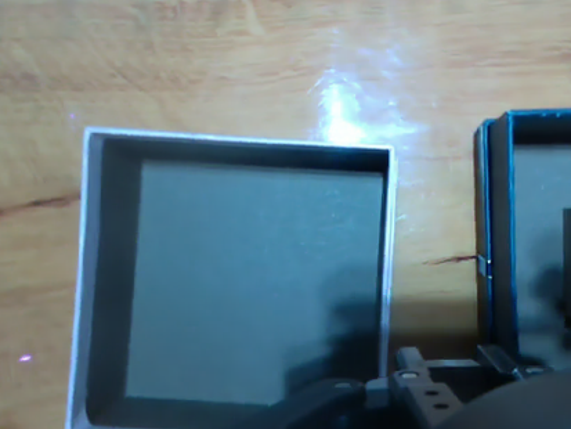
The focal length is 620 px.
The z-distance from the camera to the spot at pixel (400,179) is 362 millimeters.
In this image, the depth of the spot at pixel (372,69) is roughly 363 millimeters.
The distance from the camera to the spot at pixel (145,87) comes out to 379 millimeters.
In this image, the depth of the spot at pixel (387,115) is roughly 362 millimeters.
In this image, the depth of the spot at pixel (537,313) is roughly 347 millimeters.
